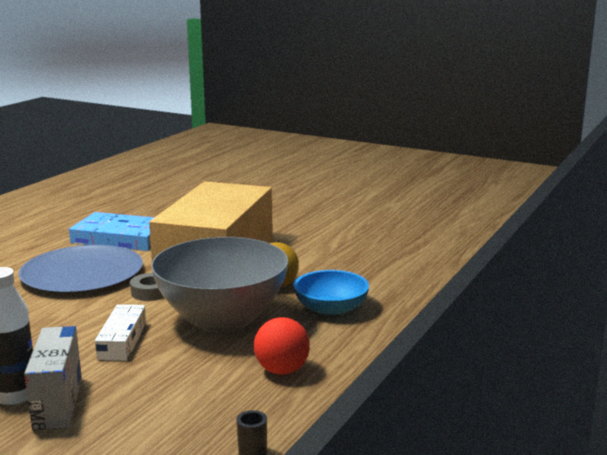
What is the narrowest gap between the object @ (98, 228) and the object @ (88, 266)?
Approx. 0.023 metres
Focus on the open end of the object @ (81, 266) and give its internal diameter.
Approx. 0.176 metres
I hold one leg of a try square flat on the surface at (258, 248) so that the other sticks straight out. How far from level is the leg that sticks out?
Approx. 10°
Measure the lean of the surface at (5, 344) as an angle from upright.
Approx. 0°
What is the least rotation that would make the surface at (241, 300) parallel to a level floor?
Approx. 72°
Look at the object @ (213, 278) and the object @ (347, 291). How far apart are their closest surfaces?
Approx. 0.029 metres
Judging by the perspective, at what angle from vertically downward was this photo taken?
Approx. 70°
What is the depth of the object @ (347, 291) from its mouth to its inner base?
Approx. 0.030 metres
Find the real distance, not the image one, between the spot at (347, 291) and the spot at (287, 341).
Approx. 0.244 metres
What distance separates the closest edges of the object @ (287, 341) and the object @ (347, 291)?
Approx. 0.100 metres
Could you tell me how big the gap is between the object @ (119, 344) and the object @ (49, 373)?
Approx. 0.044 metres
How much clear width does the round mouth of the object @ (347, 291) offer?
Approx. 0.094 metres
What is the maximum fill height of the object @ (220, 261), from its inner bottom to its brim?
Approx. 0.085 metres
